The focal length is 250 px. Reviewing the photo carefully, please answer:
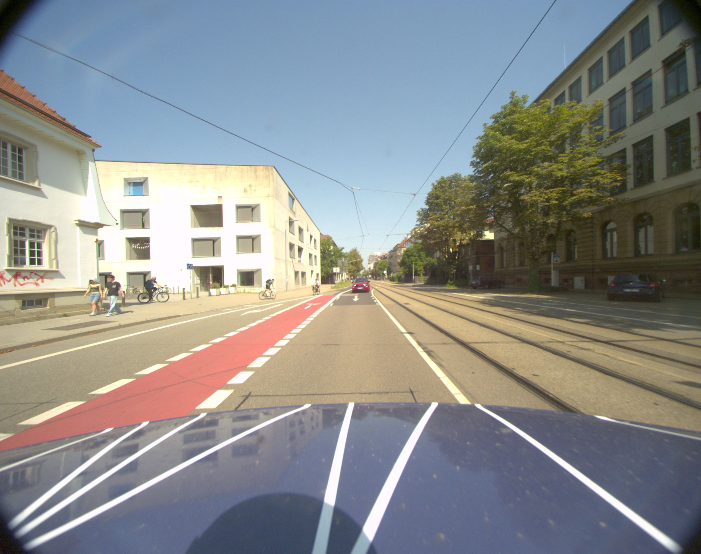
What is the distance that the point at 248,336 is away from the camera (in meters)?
7.42

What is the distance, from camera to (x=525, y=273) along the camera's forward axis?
28251 mm

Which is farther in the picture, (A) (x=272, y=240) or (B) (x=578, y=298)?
(A) (x=272, y=240)

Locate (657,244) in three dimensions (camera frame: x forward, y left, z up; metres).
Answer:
(15.80, -19.63, 2.28)

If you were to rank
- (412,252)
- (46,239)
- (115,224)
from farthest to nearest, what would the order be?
(412,252) → (115,224) → (46,239)

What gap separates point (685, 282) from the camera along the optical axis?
47.8ft

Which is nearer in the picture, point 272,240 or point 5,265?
point 5,265

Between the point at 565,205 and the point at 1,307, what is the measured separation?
30.1 m

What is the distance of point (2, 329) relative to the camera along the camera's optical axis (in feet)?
28.3

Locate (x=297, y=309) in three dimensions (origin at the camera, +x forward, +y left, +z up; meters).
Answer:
(13.50, 2.99, -1.63)

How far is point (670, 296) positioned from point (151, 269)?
41.2 meters

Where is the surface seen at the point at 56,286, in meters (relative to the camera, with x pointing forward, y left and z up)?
(10.33, 12.41, -0.29)

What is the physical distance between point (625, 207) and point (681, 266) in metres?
5.44

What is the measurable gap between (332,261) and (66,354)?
56.9 meters

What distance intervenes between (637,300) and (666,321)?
7.07 m

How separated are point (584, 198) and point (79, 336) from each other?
92.6 feet

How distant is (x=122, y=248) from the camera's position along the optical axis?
2662 cm

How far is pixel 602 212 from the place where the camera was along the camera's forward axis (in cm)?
1922

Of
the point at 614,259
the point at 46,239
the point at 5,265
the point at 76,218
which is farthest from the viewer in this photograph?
the point at 614,259

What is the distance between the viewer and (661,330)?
647 cm

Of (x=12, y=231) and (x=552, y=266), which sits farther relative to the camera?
(x=552, y=266)

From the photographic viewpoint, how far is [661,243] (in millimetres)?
15638

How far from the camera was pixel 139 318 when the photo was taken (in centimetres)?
1094
